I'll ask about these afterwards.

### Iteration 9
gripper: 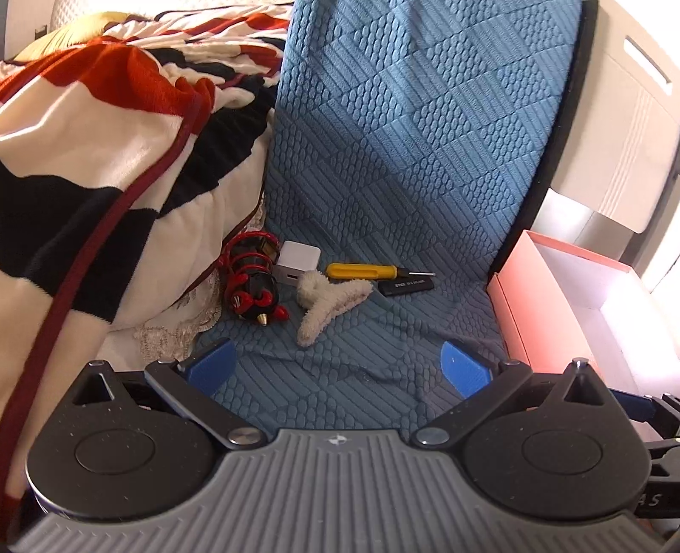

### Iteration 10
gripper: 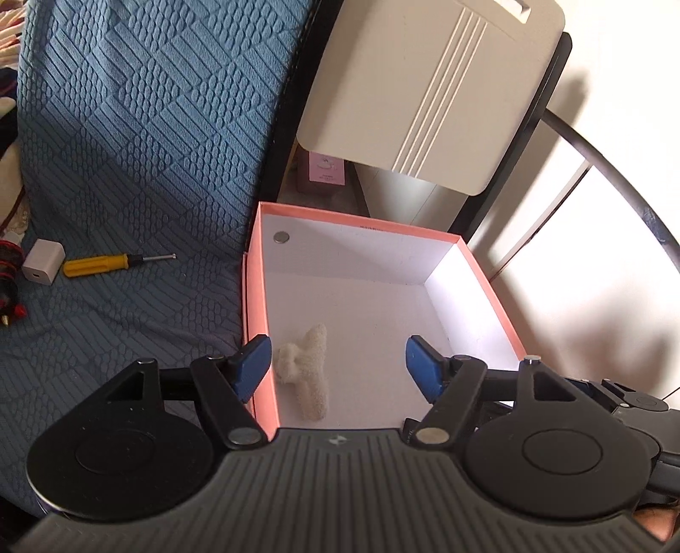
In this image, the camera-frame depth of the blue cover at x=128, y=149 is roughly 29.4 centimeters.
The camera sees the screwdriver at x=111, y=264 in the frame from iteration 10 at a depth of 33.2 centimeters.
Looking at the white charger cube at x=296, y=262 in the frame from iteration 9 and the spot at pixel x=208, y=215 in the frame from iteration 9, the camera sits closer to the spot at pixel x=208, y=215 in the frame from iteration 9.
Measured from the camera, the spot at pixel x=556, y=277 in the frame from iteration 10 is 44.2 centimeters away.
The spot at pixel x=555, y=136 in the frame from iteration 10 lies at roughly 43.6 centimeters from the camera.
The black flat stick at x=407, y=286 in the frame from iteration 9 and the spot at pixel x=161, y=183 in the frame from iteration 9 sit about 32.3 centimeters from each other.
